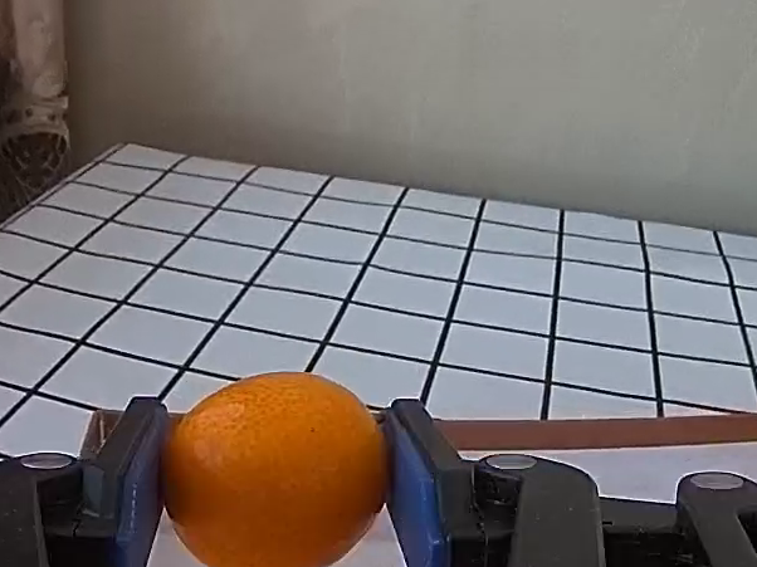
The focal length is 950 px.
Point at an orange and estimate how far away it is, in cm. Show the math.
Position in the image: (274, 475)
Edge pixels: (176, 526), (376, 426)
Apparent size = √((376 − 176)² + (526 − 426)²) = 224 px
Actual size ≈ 3.2 cm
Depth = focal length × actual size ÷ apparent size = 950 × 3.2 ÷ 224 = 13.6 cm
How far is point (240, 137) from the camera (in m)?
0.629
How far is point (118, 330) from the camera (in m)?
0.394
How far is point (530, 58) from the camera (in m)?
0.554
